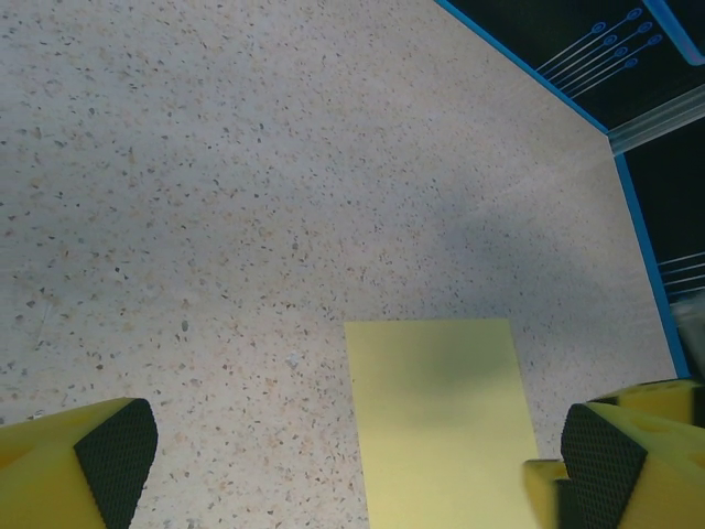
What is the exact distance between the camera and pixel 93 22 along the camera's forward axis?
9.19 inches

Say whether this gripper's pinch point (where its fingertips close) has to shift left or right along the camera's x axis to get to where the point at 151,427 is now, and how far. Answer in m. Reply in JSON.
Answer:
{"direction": "left", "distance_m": 0.045}

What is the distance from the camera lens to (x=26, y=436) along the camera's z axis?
72 mm

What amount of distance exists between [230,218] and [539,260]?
0.351 m

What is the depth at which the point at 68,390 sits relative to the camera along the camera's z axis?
17.8 cm

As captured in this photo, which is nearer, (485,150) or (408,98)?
(408,98)

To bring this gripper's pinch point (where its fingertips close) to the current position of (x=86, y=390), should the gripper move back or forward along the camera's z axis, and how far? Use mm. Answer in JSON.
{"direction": "forward", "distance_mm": 89}

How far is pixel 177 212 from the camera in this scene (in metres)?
0.232

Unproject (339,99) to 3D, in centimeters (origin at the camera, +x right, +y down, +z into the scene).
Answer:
(-1.0, -13.1, 34.2)

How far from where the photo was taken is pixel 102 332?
0.632ft

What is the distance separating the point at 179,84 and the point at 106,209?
0.095 metres

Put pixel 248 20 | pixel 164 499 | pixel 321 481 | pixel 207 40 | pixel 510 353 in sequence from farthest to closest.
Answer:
pixel 510 353 → pixel 248 20 → pixel 207 40 → pixel 321 481 → pixel 164 499

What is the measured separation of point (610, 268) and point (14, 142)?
2.130 ft

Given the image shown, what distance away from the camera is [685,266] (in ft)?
2.374

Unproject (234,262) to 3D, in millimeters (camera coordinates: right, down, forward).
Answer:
(-67, -1, 243)

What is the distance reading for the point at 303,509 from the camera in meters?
0.225

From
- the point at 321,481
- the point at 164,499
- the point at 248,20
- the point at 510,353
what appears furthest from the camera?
the point at 510,353

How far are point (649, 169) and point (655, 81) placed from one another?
0.162 m

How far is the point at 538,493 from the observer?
0.202m

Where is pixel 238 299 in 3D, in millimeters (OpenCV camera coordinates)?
(-63, 20, 238)

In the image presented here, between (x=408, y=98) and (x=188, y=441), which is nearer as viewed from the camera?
(x=188, y=441)

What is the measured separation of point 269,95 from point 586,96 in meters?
0.660

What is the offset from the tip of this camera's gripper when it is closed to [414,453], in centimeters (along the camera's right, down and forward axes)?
(4.0, 9.1, 18.9)

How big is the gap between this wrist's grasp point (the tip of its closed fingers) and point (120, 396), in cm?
14.4

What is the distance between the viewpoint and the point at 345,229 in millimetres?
303

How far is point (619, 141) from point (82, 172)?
0.903m

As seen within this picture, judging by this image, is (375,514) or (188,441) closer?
(188,441)
